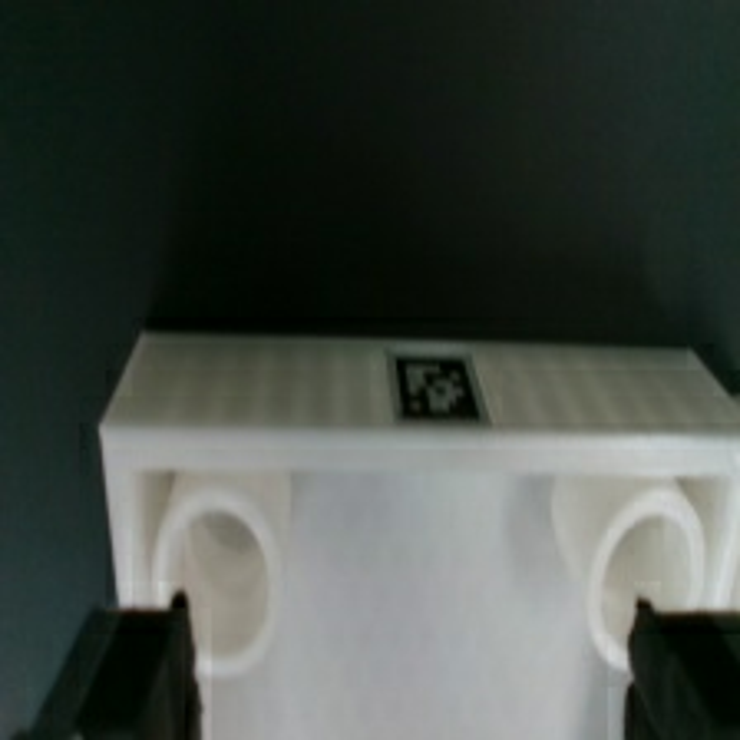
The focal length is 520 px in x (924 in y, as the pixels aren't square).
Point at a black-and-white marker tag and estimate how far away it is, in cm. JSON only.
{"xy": [437, 384], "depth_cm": 13.9}
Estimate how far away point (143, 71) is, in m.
0.13
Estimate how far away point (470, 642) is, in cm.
17.7
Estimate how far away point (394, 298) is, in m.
0.15
